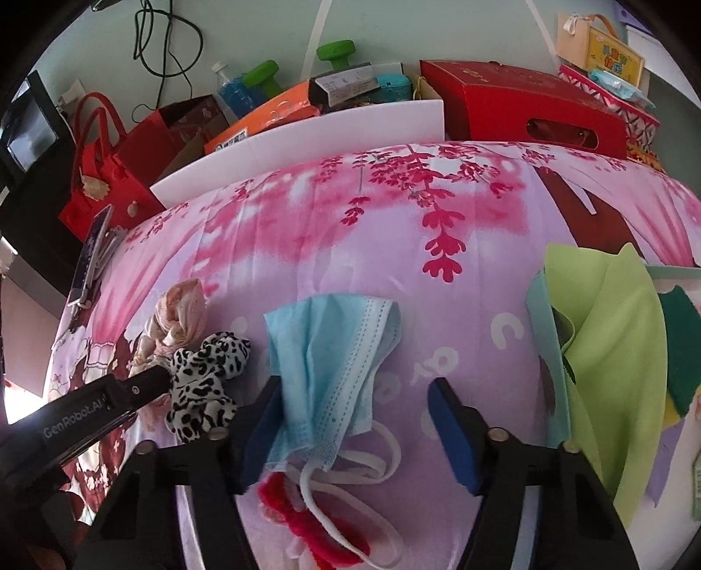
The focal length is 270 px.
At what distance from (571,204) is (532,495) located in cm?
21.5

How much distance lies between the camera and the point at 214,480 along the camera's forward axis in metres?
0.053

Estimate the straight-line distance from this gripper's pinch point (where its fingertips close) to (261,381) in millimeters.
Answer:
57

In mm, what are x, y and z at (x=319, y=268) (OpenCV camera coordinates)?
(-24, -26, 176)

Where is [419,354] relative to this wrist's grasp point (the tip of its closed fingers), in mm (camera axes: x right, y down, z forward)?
(32, -13, 5)

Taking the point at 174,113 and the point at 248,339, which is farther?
the point at 174,113

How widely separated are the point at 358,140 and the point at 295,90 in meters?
0.095

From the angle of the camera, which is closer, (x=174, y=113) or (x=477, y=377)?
(x=477, y=377)

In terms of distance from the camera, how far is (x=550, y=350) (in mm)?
98

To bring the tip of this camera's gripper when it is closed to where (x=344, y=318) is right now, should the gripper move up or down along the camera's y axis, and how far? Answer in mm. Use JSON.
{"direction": "up", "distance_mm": 32}

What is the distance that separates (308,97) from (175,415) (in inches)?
11.61

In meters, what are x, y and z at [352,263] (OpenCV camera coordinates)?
(-0.001, -0.029, 0.172)

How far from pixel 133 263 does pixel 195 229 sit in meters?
0.113

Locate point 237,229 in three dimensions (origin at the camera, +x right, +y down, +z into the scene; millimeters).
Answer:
(-105, -71, 217)

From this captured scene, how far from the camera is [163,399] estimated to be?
12.8cm

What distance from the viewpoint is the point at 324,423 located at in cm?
10.3

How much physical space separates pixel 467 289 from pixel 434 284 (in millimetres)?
20

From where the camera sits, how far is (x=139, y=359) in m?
0.135

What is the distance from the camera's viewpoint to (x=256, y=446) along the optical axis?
3.04 inches

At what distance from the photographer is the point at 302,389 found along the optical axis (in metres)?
0.105

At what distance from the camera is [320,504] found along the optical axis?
105 millimetres

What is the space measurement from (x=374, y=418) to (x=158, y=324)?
6.09 inches

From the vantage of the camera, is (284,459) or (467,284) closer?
(284,459)

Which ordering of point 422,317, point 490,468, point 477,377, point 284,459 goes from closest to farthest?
point 490,468
point 284,459
point 477,377
point 422,317

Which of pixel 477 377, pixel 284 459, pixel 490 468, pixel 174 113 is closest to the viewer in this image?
pixel 490 468

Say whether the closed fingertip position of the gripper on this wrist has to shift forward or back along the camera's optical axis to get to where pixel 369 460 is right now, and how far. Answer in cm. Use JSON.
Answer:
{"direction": "back", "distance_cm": 2.8}

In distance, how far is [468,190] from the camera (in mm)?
185
